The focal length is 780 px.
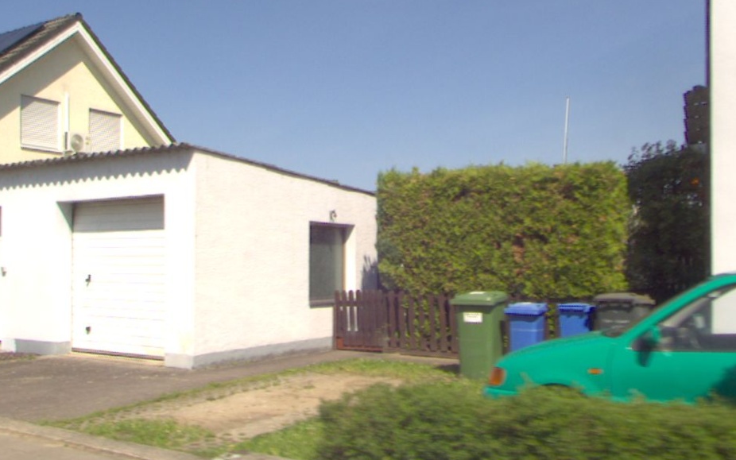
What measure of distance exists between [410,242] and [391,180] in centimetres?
101

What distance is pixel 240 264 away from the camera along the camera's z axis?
11.0m

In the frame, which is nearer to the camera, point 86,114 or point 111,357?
point 111,357

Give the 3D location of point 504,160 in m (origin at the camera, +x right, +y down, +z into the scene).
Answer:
(2.03, -1.00, 11.89)

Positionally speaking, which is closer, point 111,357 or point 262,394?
point 262,394

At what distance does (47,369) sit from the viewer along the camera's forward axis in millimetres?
10213

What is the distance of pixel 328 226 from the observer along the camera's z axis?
43.5 feet

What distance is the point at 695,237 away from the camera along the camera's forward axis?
12.9 metres

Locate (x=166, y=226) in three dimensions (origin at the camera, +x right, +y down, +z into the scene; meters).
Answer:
(-2.85, -0.05, 10.85)

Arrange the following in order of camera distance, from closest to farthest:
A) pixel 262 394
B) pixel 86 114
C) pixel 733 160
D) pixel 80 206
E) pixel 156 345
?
pixel 262 394 < pixel 733 160 < pixel 156 345 < pixel 80 206 < pixel 86 114

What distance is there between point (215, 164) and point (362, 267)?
4122mm

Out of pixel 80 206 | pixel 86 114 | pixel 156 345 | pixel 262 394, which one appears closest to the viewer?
pixel 262 394

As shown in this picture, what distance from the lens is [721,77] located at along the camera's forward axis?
9519 mm

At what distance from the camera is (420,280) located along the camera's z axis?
12.1 m

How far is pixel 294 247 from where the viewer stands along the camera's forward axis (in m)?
12.1

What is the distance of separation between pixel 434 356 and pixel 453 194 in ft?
7.95

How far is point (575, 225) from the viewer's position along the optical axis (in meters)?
10.8

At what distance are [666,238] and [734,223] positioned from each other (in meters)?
3.76

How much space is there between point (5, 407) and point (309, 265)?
5.48 meters

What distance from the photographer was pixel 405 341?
1229 cm

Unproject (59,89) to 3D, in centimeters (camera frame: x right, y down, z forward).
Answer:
(-796, -348, 1980)

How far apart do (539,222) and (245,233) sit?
415 cm

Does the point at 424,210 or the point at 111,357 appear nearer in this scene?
the point at 111,357
